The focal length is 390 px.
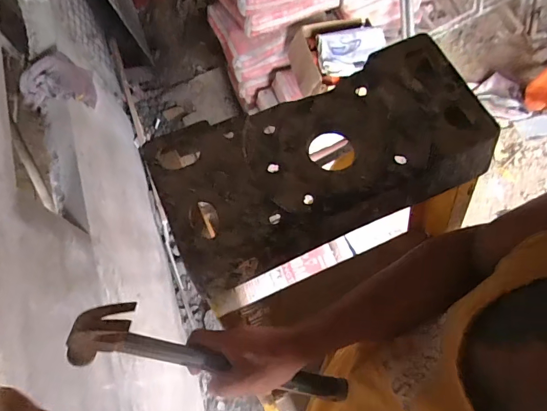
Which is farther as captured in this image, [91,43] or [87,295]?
[91,43]

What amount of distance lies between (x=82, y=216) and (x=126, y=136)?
1.224 meters

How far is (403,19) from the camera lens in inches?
101.84

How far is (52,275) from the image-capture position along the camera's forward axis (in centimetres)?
103.0

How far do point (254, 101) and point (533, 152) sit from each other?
5.623 ft

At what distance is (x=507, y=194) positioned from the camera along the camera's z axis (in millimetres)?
2382

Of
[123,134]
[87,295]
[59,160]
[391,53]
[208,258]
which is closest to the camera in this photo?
[208,258]

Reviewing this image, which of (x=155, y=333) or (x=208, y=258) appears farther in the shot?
(x=155, y=333)

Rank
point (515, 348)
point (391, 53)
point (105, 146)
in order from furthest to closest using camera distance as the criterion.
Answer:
point (105, 146), point (391, 53), point (515, 348)

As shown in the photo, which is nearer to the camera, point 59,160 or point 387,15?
point 59,160

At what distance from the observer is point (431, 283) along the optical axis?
418 mm

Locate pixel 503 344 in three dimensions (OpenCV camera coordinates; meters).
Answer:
(0.152, 0.092, 0.258)

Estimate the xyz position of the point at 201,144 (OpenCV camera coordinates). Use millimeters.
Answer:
(-71, -60, 384)

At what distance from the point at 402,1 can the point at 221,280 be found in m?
2.592

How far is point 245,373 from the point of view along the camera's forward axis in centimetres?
40.4

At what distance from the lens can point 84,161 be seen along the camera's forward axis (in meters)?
1.596

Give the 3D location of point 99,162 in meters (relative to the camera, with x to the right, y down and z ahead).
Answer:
(-0.799, -0.199, 1.789)

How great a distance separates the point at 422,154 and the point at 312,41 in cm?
162.3

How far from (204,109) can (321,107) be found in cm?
246.5

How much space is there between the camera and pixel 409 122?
39.0cm

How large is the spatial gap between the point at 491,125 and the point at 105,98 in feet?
8.078

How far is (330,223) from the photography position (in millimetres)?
376

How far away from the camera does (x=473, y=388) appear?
0.260m
